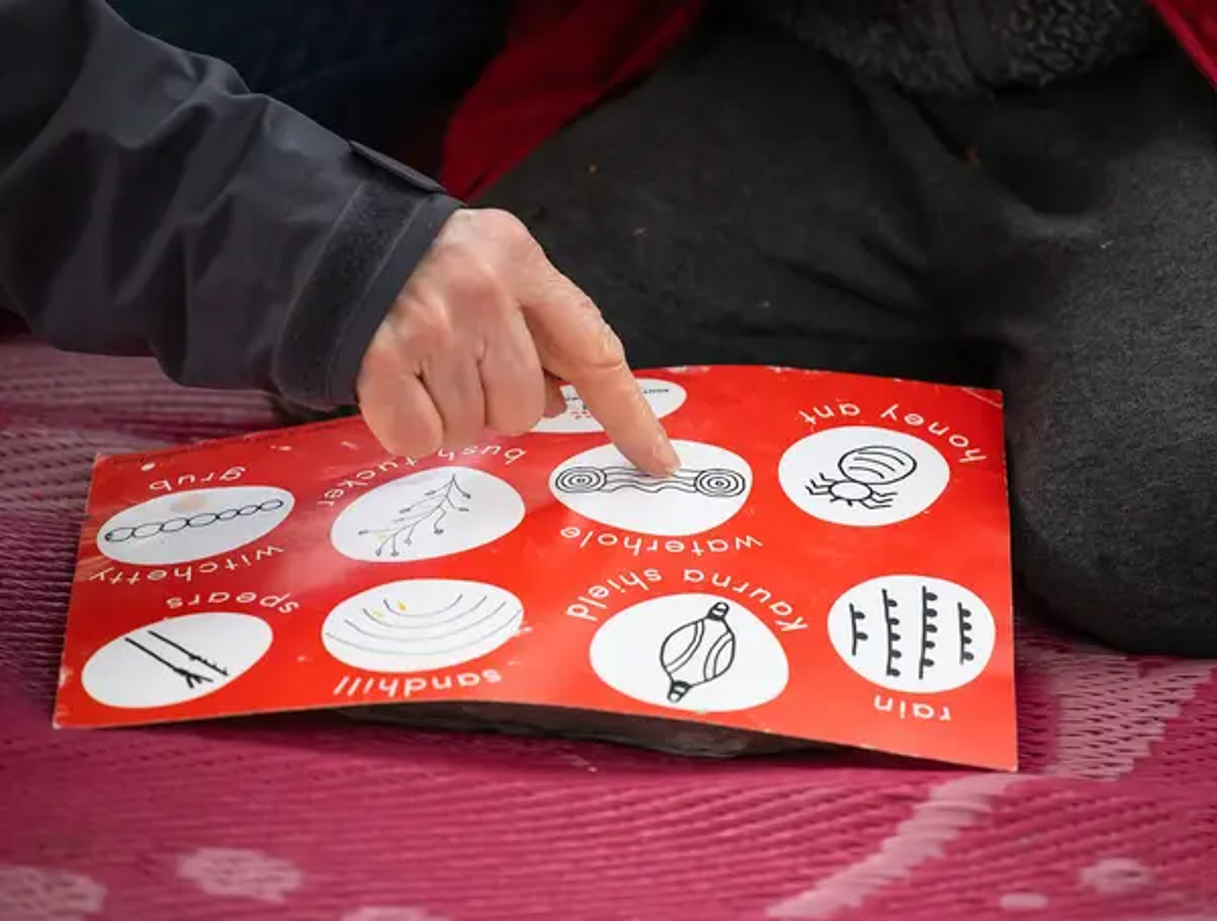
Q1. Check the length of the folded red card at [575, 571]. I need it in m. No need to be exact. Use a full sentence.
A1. Measured along its longest side, the folded red card at [575, 571] is about 0.41 metres.

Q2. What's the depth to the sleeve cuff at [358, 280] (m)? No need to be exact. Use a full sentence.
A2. The image puts the sleeve cuff at [358, 280] at a depth of 0.93 metres.

